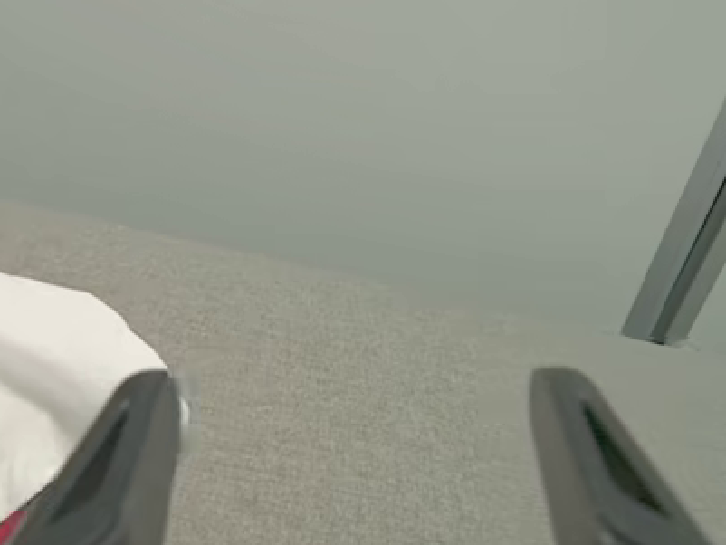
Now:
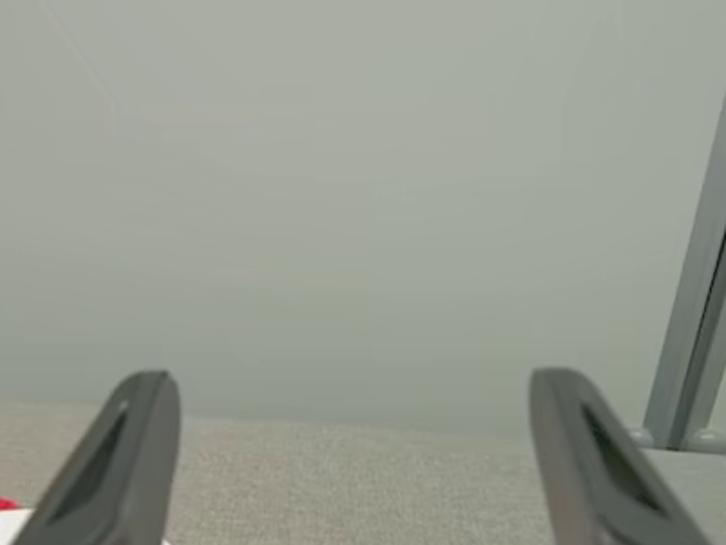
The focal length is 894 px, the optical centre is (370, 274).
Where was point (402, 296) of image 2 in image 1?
[396, 156]
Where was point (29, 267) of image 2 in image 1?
[7, 65]
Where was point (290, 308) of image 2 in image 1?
[277, 152]
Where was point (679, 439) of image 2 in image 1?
[650, 346]
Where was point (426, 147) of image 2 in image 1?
out of view
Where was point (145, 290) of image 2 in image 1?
[127, 109]
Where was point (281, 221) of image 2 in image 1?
[281, 57]
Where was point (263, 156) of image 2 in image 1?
out of view
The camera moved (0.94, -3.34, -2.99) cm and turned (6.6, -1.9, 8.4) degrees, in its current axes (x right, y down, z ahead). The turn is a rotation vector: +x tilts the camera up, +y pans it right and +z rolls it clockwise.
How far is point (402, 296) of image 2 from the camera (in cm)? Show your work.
Match in image 1: (396, 156)
Lens distortion: small
Corrected for the turn = (396, 156) rotated by (-6.6, 1.9, -8.4) degrees = (415, 255)
Shift in y = 255 - 296 = -41 px
Pixels from centre = 255 - 274 = -19 px
Depth = (focal length * move down - pixels from centre * move ahead) / shift = (894 * (-3.34) - (-19) * (-2.99)) / (-41) = (-2985.96 - 56.81) / (-41) = -3042.77 / (-41) = 74.2 cm
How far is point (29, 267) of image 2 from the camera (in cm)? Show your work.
Match in image 1: (7, 65)
Lens distortion: small
Corrected for the turn = (7, 65) rotated by (-6.6, 1.9, -8.4) degrees = (28, 224)
Shift in y = 224 - 267 = -43 px
Pixels from centre = 224 - 274 = -50 px
Depth = (focal length * move down - pixels from centre * move ahead) / shift = (894 * (-3.34) - (-50) * (-2.99)) / (-43) = (-2985.96 - 149.5) / (-43) = -3135.46 / (-43) = 72.9 cm
